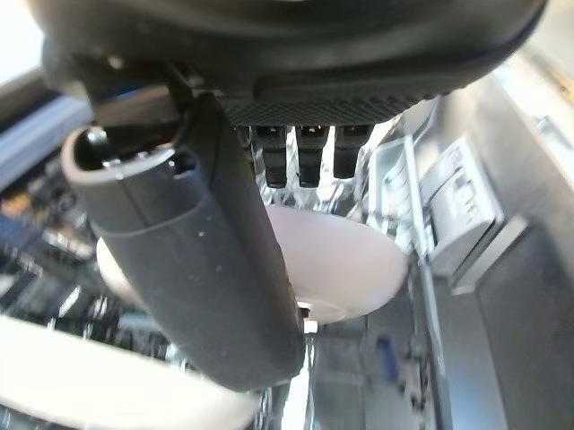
Depth of the spot at (328,259) from the viewer?
Answer: Roughly 12.7 cm
State how much farther from the camera the spot at (562,250) is than the spot at (256,250).
Answer: Roughly 13.8 cm
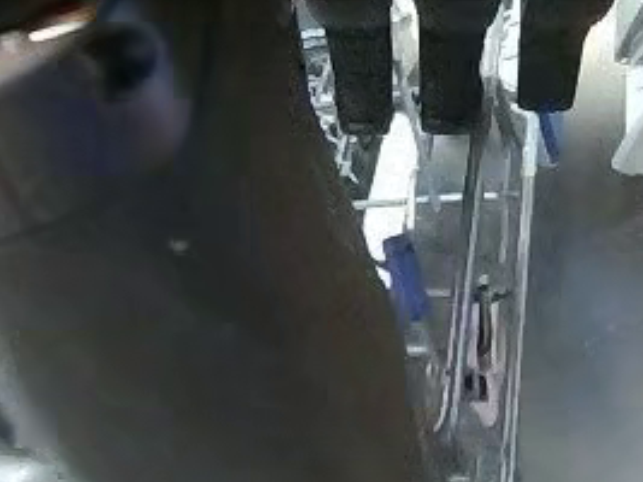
Depth of the spot at (196,430) from the viewer?
Answer: Roughly 7.0 cm
